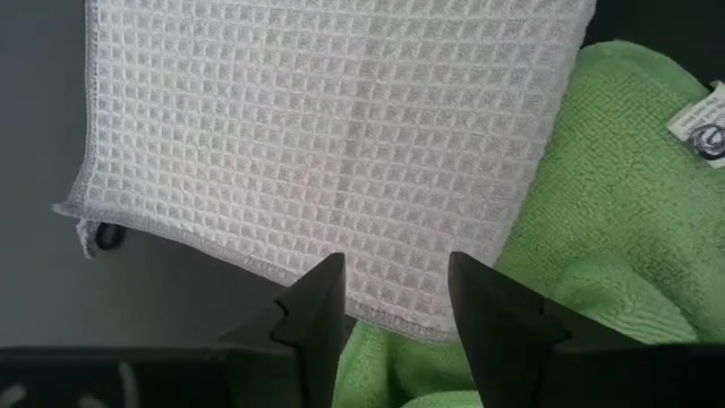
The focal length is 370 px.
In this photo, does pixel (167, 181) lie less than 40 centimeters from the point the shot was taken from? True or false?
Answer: true
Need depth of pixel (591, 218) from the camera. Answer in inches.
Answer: 5.1 inches
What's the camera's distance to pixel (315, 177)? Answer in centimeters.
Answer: 15.3 centimeters
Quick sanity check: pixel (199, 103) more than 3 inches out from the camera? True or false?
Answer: true
